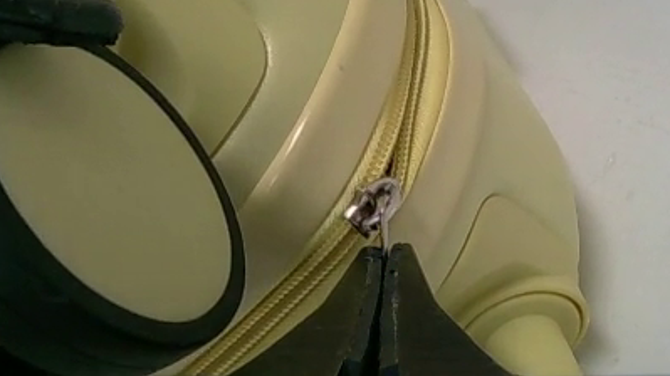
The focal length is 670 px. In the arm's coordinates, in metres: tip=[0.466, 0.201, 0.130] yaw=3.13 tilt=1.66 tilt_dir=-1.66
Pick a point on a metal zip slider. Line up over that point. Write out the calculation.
Metal zip slider: pixel (370, 205)
Where the gripper would land: (391, 258)
Gap right in the image ~ 0.004 m
Gap up in the image ~ 0.006 m
Image right, in the arm's axes = (cos(yaw), sin(yaw)) = (cos(3.13), sin(3.13)) = (-1.000, 0.012)
Image up, in the arm's axes = (-sin(yaw), cos(yaw)) = (-0.012, -1.000)
Move = gap right * image right + gap up * image up = 0.004 * (-1.000, 0.012) + 0.006 * (-0.012, -1.000) = (-0.004, -0.006) m
Goal = tip + move = (0.466, 0.201) + (-0.004, -0.006) = (0.462, 0.195) m
Length of the move = sqrt((-0.004)**2 + (-0.006)**2) = 0.007 m
Lined up before the move (within 0.02 m)? 0.007 < 0.02, so yes
